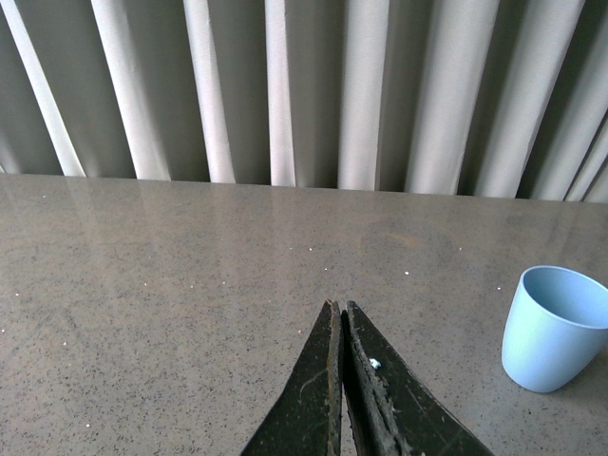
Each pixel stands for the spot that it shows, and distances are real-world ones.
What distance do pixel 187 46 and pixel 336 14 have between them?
25.5 centimetres

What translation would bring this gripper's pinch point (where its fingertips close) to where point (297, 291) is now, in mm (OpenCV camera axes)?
(-16, 52, 375)

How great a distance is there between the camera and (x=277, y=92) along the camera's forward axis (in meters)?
0.612

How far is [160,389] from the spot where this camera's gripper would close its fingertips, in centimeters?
31.5

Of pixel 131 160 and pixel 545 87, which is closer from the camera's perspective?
pixel 545 87

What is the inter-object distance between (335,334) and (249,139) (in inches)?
25.67

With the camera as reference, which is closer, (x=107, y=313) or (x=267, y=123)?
(x=107, y=313)

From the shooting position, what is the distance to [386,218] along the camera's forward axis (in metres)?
0.646

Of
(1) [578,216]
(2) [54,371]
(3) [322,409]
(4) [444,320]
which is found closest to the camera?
(3) [322,409]

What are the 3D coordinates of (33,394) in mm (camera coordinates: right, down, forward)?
(-248, 149, 345)

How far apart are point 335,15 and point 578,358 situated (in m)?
0.535

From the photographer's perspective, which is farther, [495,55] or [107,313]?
[495,55]

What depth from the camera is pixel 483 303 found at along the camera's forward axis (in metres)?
0.463

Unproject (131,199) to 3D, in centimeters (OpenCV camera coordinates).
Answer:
(-31.8, -6.1, 69.6)

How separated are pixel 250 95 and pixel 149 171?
260 millimetres

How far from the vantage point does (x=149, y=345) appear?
0.398 meters

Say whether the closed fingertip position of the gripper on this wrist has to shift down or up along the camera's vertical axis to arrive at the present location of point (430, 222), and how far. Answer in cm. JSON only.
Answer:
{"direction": "up", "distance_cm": 3.8}

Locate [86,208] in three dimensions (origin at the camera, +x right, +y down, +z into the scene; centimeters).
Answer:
(-38.3, -4.3, 66.4)

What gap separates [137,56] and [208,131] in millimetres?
159

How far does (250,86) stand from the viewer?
2.105ft

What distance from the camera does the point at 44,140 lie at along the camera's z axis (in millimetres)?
750

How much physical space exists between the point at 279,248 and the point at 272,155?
221mm

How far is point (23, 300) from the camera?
1.493 ft

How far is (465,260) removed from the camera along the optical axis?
54.0 cm

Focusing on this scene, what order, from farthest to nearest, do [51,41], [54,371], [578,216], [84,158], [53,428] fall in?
1. [84,158]
2. [578,216]
3. [51,41]
4. [54,371]
5. [53,428]

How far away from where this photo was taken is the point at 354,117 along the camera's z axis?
64.0 cm

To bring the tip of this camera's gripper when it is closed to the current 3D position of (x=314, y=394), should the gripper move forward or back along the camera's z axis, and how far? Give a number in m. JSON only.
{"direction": "back", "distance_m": 0.036}
